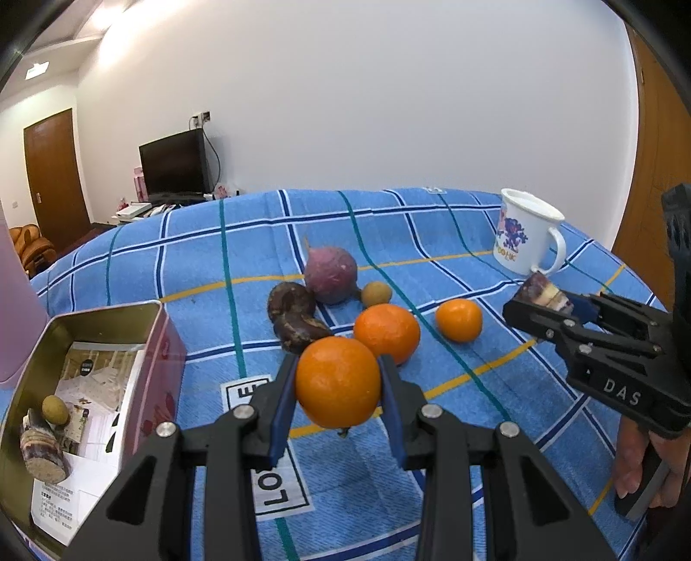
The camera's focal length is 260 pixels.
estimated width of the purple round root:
1.8 inches
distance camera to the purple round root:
8.3 inches
